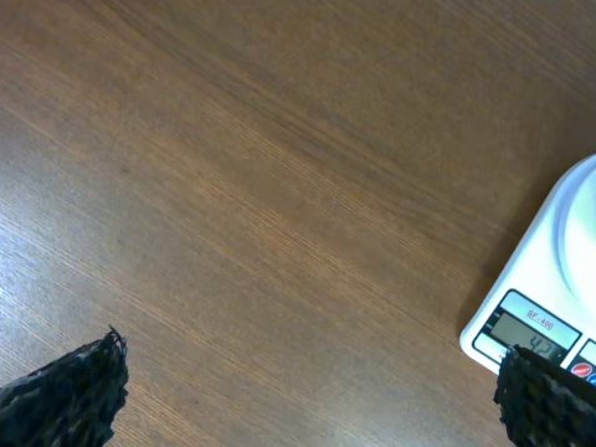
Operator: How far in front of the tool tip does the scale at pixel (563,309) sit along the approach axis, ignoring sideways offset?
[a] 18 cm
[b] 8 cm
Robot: a
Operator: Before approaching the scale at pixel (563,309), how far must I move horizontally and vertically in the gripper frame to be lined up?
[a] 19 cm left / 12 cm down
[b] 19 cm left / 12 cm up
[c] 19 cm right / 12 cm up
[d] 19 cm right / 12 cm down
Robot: d
